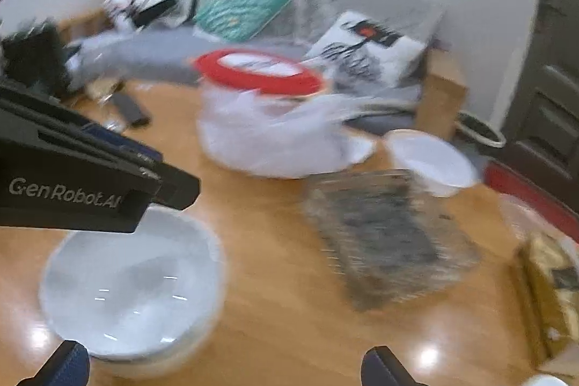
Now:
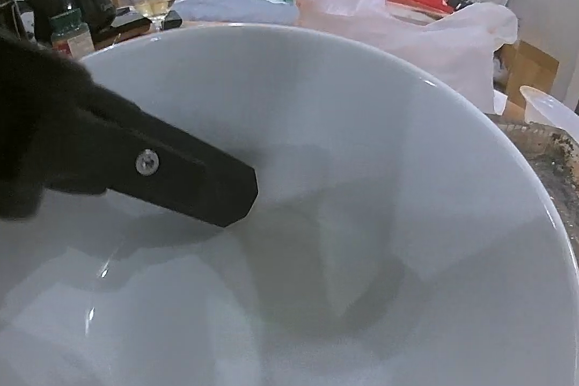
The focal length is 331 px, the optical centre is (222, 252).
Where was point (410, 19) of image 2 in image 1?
[275, 107]
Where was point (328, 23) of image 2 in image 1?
[217, 115]
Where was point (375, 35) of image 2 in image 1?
[245, 126]
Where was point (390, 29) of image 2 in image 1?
[254, 122]
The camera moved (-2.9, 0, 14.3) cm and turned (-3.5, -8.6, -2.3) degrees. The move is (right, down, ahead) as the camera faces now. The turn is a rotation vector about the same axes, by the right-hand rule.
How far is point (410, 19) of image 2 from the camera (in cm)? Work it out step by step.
In image 1: (275, 107)
Lens distortion: too large to triangulate
Estimated depth ≈ 17.9 cm
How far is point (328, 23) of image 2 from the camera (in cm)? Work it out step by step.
In image 1: (217, 115)
Lens distortion: too large to triangulate
Estimated depth ≈ 20.1 cm
